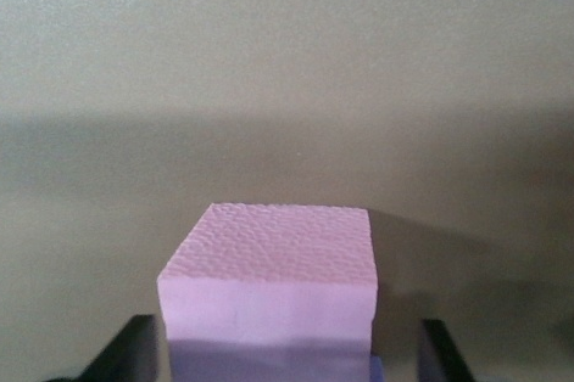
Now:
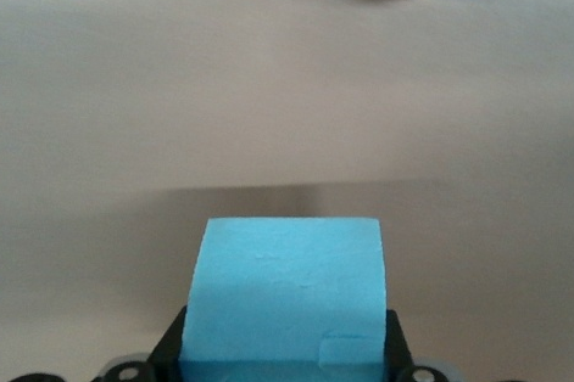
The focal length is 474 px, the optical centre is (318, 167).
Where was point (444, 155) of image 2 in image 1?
out of view
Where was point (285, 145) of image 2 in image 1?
out of view
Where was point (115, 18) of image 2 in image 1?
out of view
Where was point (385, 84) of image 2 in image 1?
out of view
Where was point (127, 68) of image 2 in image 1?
out of view
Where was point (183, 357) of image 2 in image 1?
on the gripper
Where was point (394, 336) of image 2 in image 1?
on the gripper
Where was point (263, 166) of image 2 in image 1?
out of view
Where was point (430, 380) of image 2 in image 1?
on the gripper
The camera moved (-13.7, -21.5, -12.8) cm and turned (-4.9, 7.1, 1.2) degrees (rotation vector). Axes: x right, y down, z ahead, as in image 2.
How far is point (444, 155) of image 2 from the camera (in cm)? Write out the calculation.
In image 1: out of view, so can't triangulate
Estimated depth ≈ 21.5 cm
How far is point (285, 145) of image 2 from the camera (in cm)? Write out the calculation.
In image 1: out of view, so can't triangulate
Estimated depth ≈ 20.8 cm
